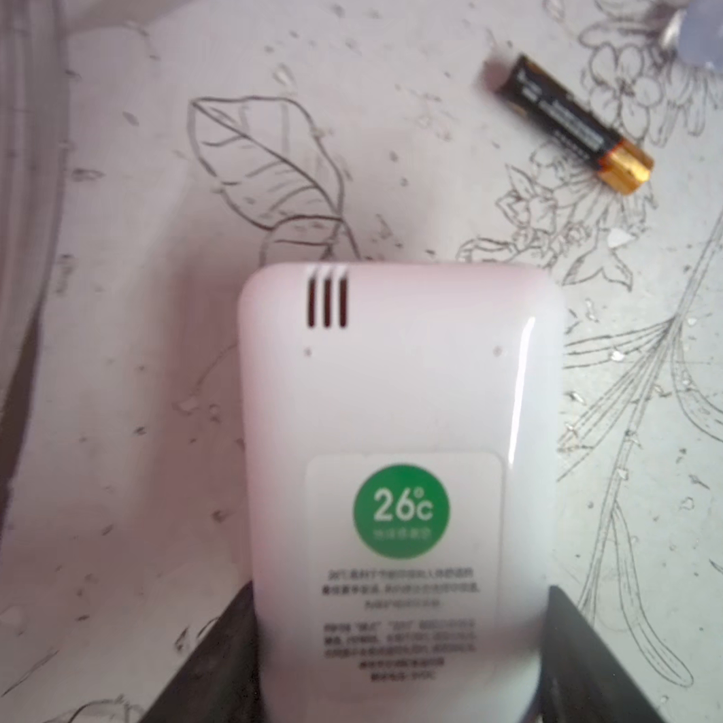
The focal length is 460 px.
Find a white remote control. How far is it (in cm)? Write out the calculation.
Position in the image: (395, 390)
Edge pixels: (249, 515), (552, 515)
Apparent size = 552 - 249 = 303 px
Physical size ~ 5.2 cm
Depth = focal length * physical size / apparent size = 460 * 5.2 / 303 = 7.9 cm
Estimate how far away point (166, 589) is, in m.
0.126
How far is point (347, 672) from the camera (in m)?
0.080
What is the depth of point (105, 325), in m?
0.116
